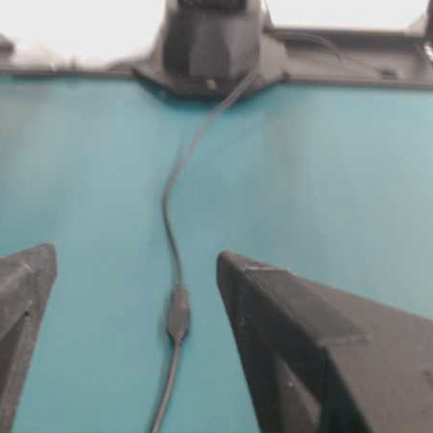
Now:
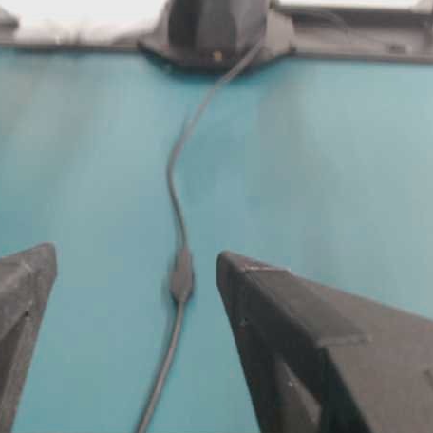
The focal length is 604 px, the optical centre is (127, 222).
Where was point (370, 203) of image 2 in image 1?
[363, 235]
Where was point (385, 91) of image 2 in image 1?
[377, 118]
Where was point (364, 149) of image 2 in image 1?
[356, 179]
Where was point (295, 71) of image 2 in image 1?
[289, 98]
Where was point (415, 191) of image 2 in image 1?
[407, 222]
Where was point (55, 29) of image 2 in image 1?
[50, 55]
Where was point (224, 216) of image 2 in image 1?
[219, 249]
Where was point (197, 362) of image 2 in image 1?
[193, 402]
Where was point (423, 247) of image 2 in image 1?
[415, 281]
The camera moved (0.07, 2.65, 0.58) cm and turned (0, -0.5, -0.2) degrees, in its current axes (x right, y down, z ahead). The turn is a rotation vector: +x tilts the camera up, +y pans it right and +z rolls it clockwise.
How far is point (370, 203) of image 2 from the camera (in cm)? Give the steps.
In image 1: (363, 235)
Lens distortion: small
With the camera's turn undone = (363, 235) rotated by (0, 0.5, 0.2) degrees = (369, 236)
Disparity in y = 236 - 203 = 33 px
Pixels from centre = 236 - 222 = 14 px
Depth = (focal length · move down - pixels from centre · move ahead) / disparity = (604 · 2.65 - 14 · 0.58) / 33 = (1600.6 - 8.12) / 33 = 1592.48 / 33 = 48.3 cm
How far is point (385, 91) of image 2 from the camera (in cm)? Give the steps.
In image 1: (377, 118)
Lens distortion: small
With the camera's turn undone = (377, 118) rotated by (0, 0.5, 0.2) degrees = (384, 119)
Disparity in y = 119 - 91 = 28 px
Pixels from centre = 119 - 222 = -103 px
Depth = (focal length · move down - pixels from centre · move ahead) / disparity = (604 · 2.65 - (-103) · 0.58) / 28 = (1600.6 - (-59.74)) / 28 = 1660.34 / 28 = 59.3 cm
